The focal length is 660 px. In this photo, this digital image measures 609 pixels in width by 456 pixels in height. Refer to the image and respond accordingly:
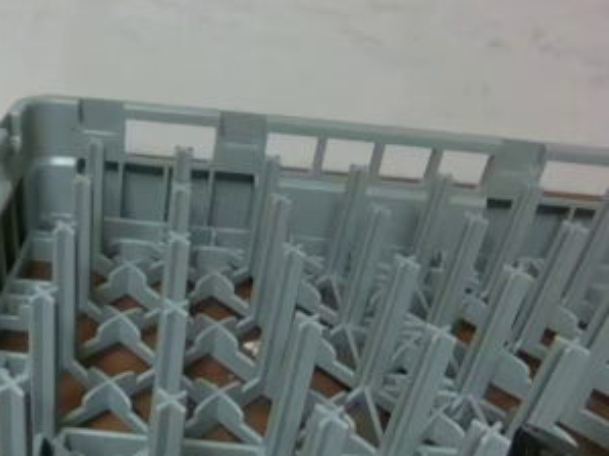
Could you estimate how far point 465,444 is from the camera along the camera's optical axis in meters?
0.240

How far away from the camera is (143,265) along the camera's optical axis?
1.363ft

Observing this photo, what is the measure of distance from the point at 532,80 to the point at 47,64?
0.422 metres

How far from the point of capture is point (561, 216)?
20.08 inches

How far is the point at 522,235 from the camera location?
491 mm

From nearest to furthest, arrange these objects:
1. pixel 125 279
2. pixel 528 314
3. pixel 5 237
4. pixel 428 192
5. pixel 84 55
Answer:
pixel 5 237 → pixel 125 279 → pixel 528 314 → pixel 428 192 → pixel 84 55

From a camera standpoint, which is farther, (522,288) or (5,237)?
(5,237)

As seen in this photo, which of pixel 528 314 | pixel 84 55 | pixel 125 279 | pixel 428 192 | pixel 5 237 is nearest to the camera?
pixel 5 237

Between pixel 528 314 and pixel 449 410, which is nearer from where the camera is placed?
pixel 449 410

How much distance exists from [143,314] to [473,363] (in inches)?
7.01

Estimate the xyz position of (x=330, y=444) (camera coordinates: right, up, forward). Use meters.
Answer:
(0.008, -0.074, 0.231)

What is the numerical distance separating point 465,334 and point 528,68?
0.288 metres

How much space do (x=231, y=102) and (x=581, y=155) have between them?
0.902 feet

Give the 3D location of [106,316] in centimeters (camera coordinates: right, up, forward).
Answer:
(-11.1, -5.0, 36.0)

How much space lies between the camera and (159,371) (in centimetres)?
30.8

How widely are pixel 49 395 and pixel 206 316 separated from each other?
0.416 feet

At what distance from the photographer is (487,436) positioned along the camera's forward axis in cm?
23.1

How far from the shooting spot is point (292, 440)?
11.84 inches

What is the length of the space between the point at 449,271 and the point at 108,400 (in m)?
0.206

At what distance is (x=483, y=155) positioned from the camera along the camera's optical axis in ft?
1.571

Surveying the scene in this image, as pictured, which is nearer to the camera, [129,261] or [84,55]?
[129,261]

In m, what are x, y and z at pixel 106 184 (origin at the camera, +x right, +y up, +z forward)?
(-0.138, 0.031, 0.450)

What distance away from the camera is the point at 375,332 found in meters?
0.353
